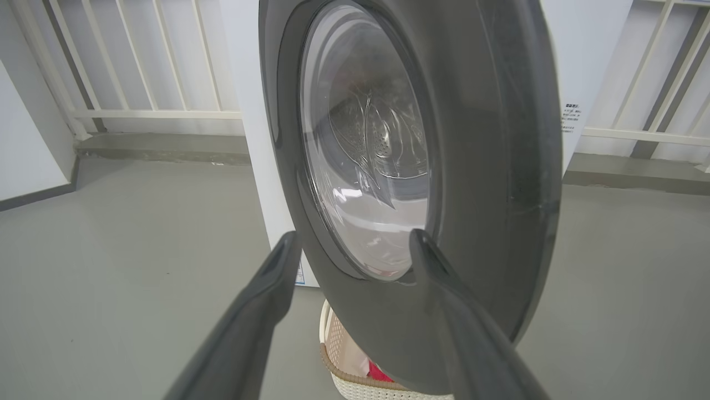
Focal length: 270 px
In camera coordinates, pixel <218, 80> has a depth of 4.3 feet.
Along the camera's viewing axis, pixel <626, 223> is 3.3 feet out.
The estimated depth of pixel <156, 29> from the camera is 3.9 feet.
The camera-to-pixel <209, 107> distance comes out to 4.6 feet.
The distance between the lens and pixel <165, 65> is 4.2 feet.
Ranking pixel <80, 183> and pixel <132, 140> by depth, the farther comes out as pixel <132, 140>.
